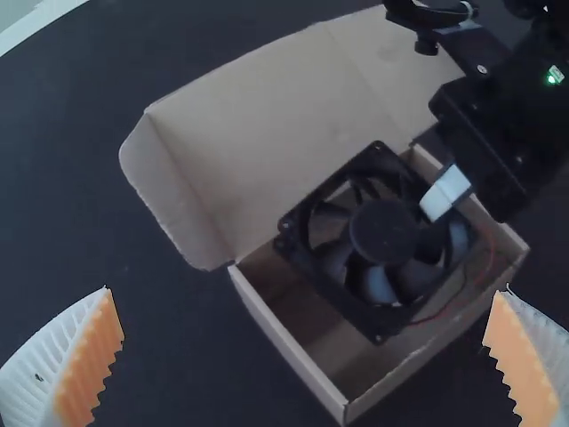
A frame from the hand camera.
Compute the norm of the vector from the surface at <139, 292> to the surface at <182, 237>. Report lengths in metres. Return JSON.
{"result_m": 0.188}
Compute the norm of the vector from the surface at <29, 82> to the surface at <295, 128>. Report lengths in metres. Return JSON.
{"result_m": 0.541}
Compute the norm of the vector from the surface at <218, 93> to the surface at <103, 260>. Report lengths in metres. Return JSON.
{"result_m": 0.215}
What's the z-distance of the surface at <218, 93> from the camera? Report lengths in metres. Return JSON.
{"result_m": 0.339}
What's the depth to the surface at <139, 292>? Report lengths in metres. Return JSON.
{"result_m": 0.424}
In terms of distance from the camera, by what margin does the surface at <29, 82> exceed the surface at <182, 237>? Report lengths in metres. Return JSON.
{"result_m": 0.369}
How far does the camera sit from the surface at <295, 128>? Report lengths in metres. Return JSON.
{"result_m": 0.354}
